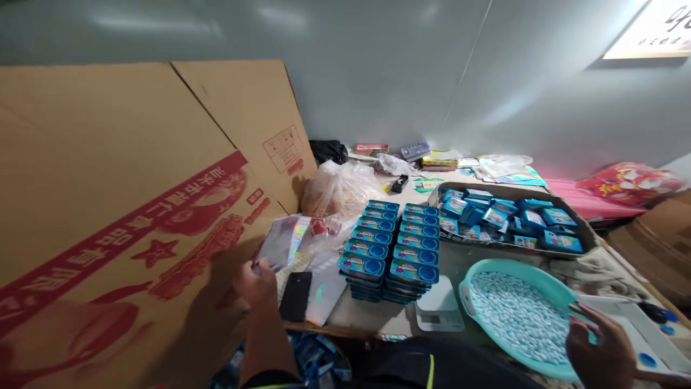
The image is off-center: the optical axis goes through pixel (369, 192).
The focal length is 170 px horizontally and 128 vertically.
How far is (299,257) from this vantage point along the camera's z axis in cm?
68.5

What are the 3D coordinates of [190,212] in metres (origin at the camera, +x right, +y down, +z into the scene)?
(-0.382, 0.056, 0.367)

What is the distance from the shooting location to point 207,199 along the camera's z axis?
399 mm

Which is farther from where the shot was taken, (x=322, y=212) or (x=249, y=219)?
(x=322, y=212)

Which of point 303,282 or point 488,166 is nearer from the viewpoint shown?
point 303,282

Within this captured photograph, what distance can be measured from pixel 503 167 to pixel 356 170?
100.4cm

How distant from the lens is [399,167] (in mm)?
1043

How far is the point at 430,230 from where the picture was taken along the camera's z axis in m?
0.363

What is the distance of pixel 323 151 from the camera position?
106.1 centimetres

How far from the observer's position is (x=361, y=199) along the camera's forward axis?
0.805 meters

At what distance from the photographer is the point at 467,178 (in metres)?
1.073

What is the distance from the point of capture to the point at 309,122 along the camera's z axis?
1.175 meters

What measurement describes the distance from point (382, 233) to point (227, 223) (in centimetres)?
41.4

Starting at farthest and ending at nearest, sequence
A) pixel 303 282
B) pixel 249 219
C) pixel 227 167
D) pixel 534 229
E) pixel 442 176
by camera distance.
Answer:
pixel 442 176 > pixel 534 229 > pixel 303 282 > pixel 249 219 > pixel 227 167

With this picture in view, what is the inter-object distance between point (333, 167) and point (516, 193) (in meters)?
0.854

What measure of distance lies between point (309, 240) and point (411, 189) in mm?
645

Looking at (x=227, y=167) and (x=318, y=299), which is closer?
(x=227, y=167)

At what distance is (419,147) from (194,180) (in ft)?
3.544

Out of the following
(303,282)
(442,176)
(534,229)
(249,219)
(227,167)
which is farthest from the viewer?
(442,176)

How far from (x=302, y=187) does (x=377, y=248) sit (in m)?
0.638

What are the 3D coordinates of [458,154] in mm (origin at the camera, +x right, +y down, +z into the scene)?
(594, -341, 1146)

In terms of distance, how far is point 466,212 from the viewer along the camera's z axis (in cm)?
70.9

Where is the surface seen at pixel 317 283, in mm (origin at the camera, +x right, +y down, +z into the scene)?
(-187, 434, 621)
